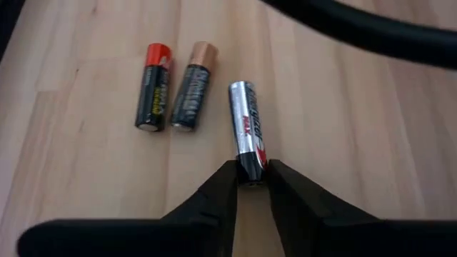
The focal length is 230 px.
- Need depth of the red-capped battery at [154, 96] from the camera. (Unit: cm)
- 11.7 centimeters
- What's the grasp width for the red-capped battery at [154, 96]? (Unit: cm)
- 1.3 centimeters
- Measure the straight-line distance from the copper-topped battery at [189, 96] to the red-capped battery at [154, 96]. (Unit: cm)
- 1.9 centimeters
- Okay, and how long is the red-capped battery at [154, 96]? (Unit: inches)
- 1.9 inches
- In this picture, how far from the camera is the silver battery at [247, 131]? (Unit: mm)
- 101 millimeters
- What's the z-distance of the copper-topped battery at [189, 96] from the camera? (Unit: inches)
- 4.4 inches
